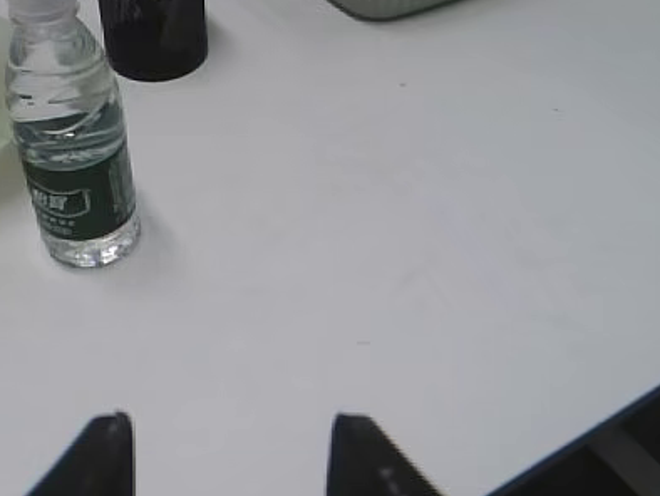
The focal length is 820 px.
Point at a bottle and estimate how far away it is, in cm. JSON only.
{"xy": [66, 111], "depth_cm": 40.6}
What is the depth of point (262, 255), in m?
0.48
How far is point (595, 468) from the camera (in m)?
1.19
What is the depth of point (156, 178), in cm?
53.5
